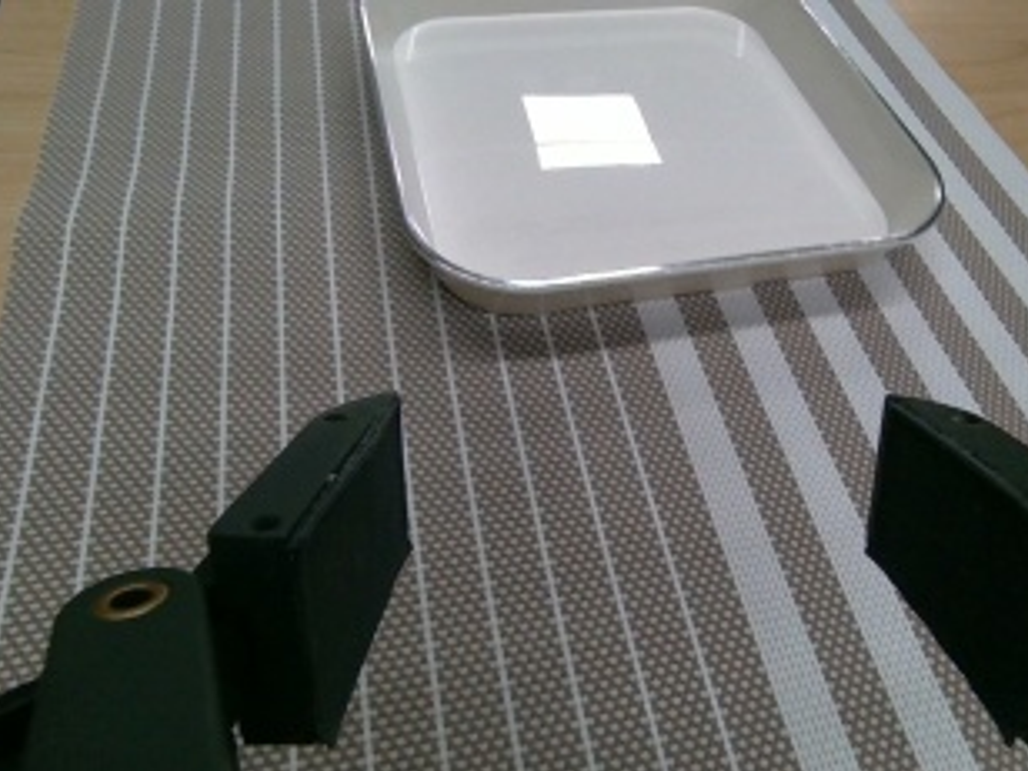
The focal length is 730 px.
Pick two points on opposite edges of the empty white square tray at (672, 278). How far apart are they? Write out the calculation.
Physical size ≈ 15.6 cm
Edge pixels: (392, 156), (922, 156)
Size in pixels = 922 - 392 = 530 px
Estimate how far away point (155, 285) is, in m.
0.177
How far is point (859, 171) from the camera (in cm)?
23.0
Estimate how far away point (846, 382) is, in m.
0.183
